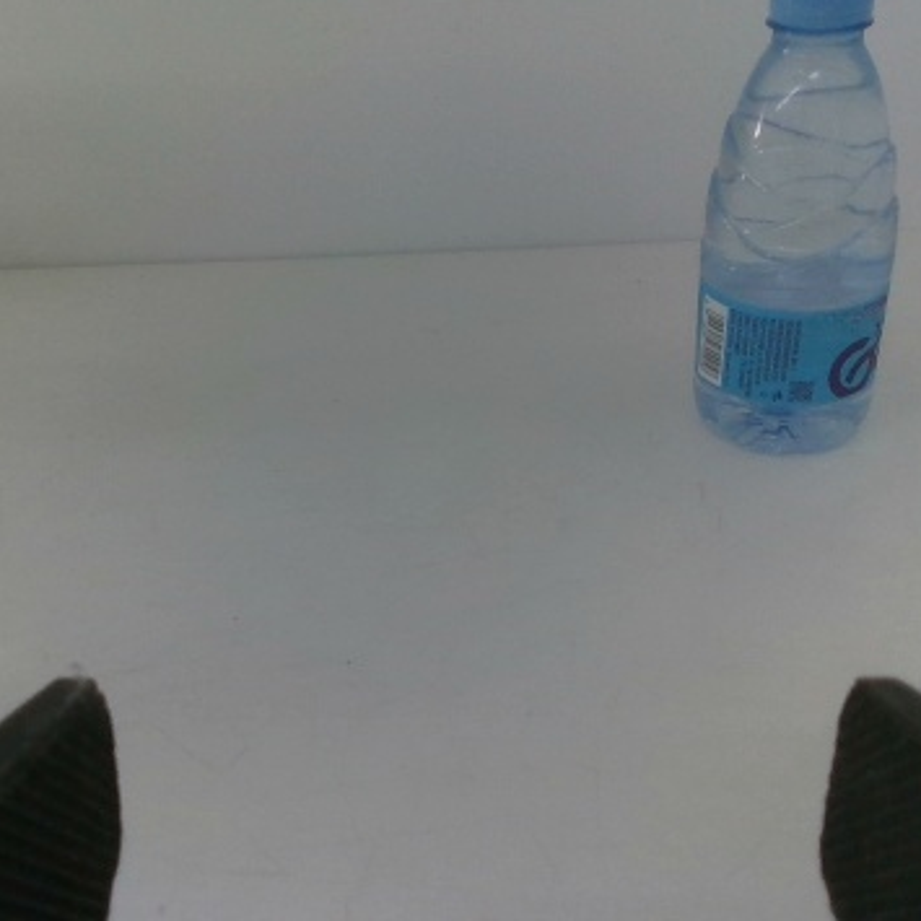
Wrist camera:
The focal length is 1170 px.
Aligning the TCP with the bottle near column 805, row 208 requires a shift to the right.
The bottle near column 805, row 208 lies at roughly 39.2 cm from the camera.
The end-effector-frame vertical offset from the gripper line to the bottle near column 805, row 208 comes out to 1.5 cm up.
